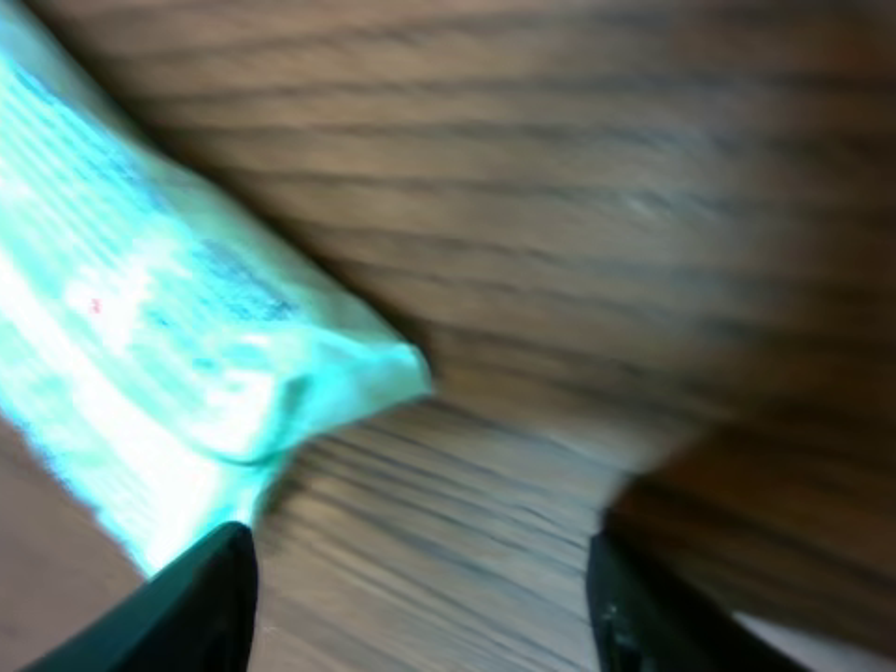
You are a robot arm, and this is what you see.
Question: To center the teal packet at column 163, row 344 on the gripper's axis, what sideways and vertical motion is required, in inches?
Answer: 1.7 in to the left, 1.1 in up.

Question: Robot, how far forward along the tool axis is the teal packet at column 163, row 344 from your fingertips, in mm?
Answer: Approximately 16 mm.

